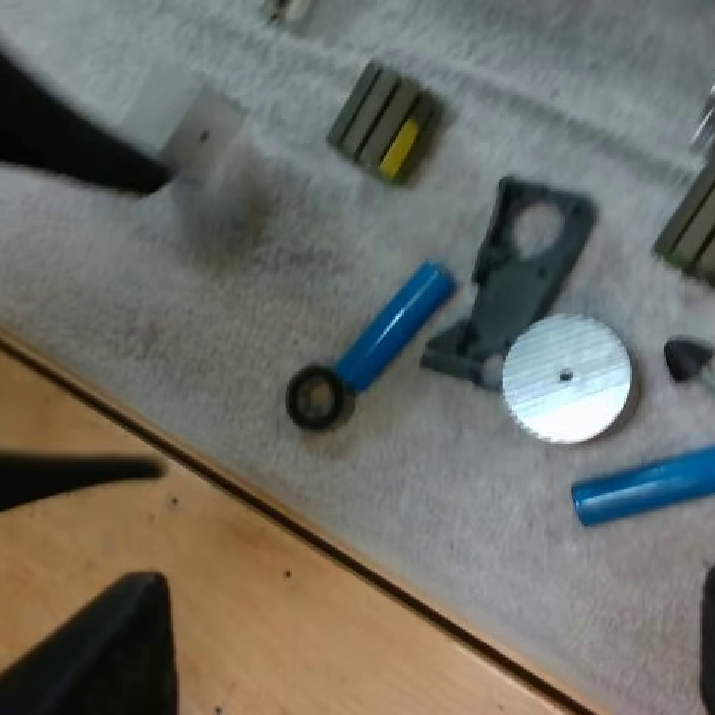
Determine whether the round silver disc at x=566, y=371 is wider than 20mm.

yes

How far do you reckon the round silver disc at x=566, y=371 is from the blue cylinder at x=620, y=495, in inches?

Approximately 2.1in.

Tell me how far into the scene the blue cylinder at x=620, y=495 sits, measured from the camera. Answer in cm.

About 35.2cm from the camera.

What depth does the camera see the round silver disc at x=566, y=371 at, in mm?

Maybe 352mm.

